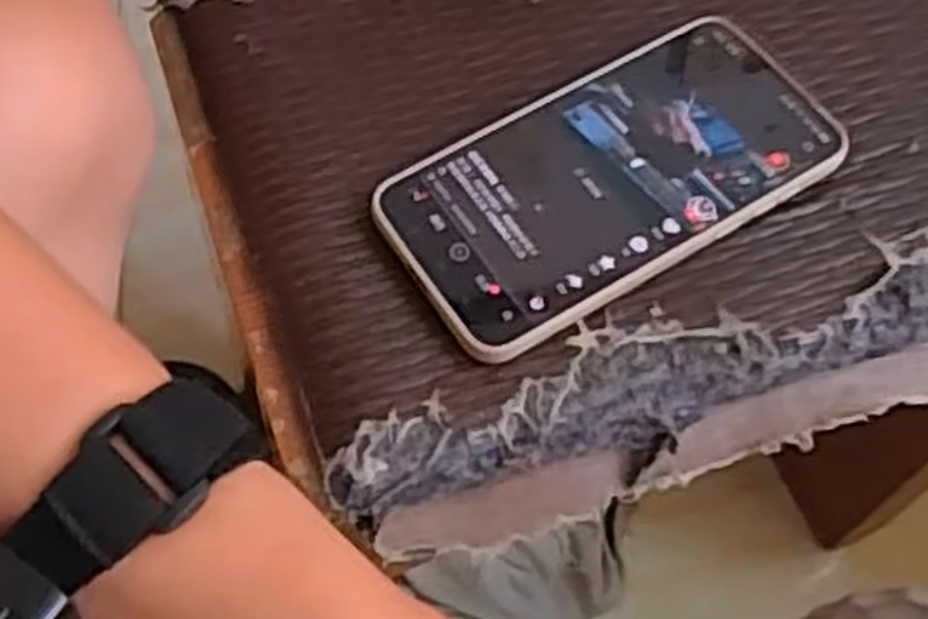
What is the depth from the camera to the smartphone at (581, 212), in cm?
40.5
